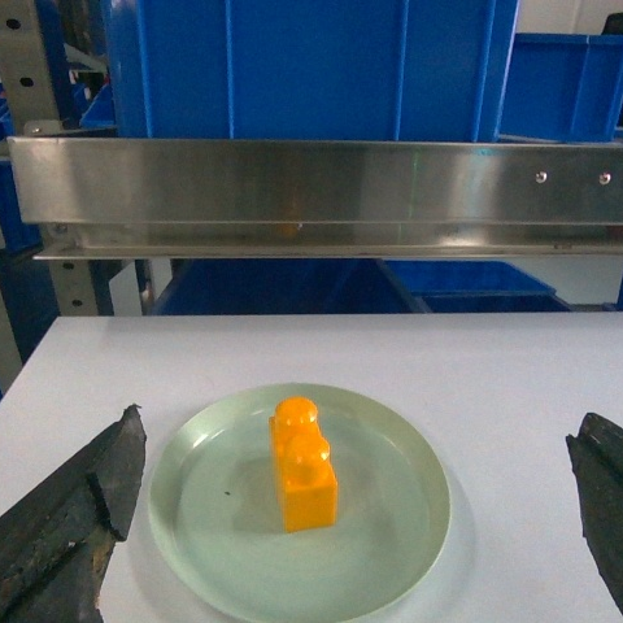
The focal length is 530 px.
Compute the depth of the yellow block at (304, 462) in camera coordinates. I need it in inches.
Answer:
11 in
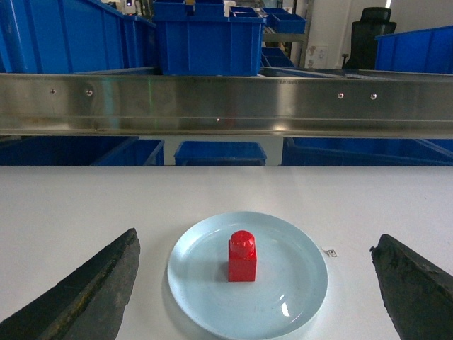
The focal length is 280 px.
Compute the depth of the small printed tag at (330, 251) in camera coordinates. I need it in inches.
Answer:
15 in
